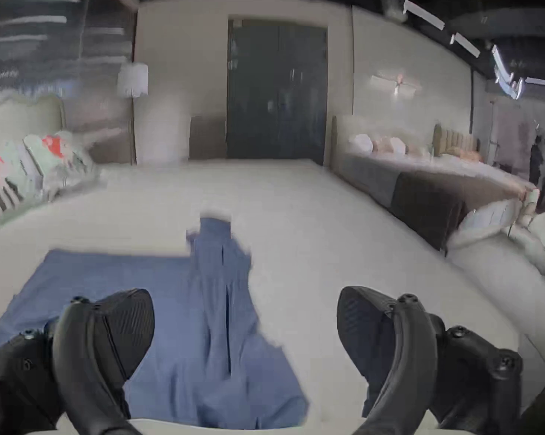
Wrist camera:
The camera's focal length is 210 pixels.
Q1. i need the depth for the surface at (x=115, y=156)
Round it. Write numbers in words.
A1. One hundred ninety-seven centimetres

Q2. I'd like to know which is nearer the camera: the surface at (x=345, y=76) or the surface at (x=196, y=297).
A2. The surface at (x=196, y=297)

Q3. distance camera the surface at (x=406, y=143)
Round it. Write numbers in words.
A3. Two hundred sixty-nine centimetres

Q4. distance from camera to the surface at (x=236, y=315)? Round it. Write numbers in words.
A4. Thirty centimetres

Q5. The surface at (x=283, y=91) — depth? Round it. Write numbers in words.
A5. Two hundred fifty-five centimetres

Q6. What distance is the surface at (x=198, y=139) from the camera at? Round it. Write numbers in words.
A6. One hundred ninety-three centimetres

